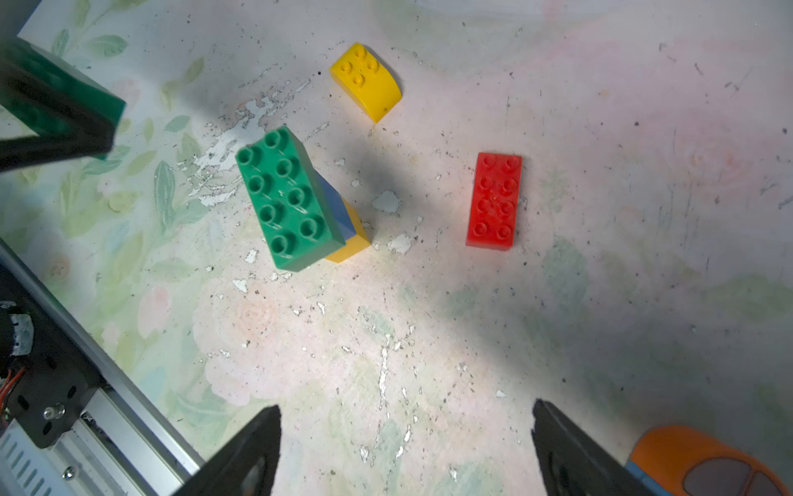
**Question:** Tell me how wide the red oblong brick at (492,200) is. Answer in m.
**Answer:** 0.032 m

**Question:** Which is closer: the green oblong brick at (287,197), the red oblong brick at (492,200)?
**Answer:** the green oblong brick

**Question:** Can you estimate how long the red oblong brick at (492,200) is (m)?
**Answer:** 0.066 m

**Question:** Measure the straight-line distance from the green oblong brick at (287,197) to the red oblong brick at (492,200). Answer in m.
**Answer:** 0.140 m

